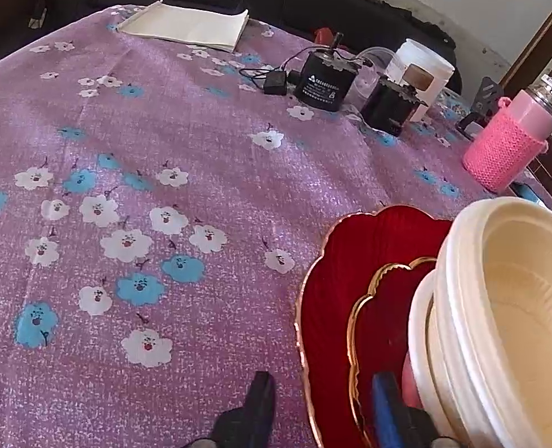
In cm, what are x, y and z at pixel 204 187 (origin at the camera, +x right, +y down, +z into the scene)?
(-4.5, -2.4, 21.4)

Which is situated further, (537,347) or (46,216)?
(46,216)

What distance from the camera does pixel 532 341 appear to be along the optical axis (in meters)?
0.136

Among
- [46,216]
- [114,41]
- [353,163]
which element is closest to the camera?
[46,216]

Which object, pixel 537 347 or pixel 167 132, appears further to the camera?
pixel 167 132

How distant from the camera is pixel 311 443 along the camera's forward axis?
0.123 m

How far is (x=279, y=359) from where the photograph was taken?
0.485ft

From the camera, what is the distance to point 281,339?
156 mm

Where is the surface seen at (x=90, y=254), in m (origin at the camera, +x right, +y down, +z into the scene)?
(-0.093, 0.011, 0.155)

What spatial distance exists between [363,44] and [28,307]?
1.477 meters

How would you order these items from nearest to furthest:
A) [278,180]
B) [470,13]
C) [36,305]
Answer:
[36,305] < [278,180] < [470,13]

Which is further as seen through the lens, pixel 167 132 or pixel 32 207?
pixel 167 132

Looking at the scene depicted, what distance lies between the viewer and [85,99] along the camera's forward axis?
0.248m

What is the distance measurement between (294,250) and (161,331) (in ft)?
0.295

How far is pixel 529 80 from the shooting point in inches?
49.51

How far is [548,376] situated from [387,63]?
0.390 metres

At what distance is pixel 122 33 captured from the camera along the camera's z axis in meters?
0.385

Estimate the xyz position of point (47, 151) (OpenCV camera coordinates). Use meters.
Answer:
(-0.154, -0.056, 0.193)

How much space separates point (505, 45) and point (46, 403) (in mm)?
2122

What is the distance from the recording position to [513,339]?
0.456 ft

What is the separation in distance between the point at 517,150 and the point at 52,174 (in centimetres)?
47.9

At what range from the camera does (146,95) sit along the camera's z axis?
27.7 centimetres

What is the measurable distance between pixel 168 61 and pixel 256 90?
10.6 cm
